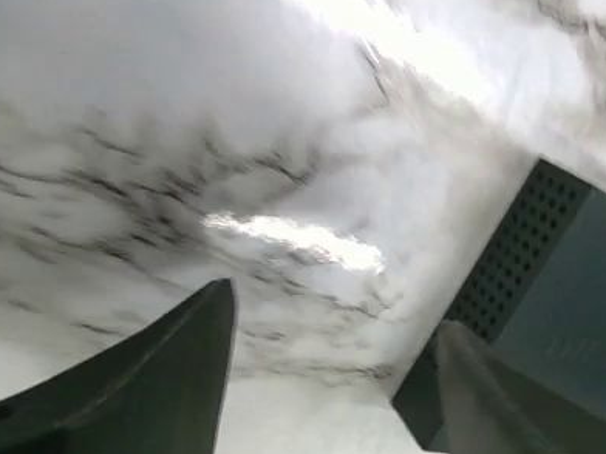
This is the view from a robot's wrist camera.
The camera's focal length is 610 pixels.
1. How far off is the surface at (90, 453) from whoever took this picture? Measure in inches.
~3.0 inches
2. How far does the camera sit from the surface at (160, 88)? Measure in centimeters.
~13.9 centimeters
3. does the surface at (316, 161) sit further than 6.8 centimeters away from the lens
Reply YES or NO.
YES
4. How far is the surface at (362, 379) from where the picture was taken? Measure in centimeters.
~20.2 centimeters
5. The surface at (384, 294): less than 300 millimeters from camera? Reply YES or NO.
YES
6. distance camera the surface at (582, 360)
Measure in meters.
~0.201 meters
